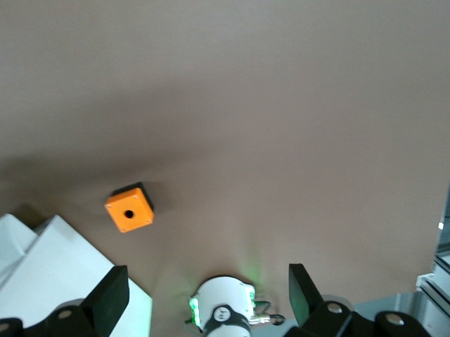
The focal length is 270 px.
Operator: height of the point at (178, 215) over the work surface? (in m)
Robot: 0.000 meters
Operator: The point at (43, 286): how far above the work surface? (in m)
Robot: 0.184 meters
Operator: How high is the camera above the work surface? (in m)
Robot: 0.576 meters
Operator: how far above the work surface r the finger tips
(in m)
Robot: 0.451 meters
